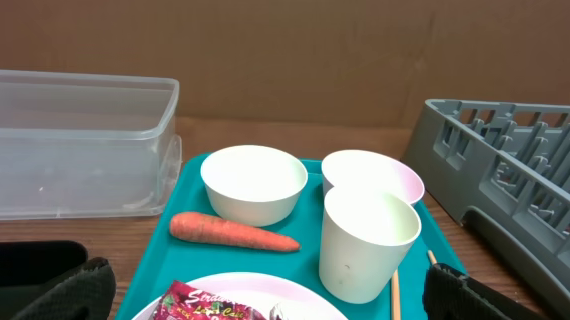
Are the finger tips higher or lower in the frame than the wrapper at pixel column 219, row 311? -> higher
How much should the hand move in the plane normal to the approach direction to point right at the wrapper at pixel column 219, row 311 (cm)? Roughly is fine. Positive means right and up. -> (-4, -13)
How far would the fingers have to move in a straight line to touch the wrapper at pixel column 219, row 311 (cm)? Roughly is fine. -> 17
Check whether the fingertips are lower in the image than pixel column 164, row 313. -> no
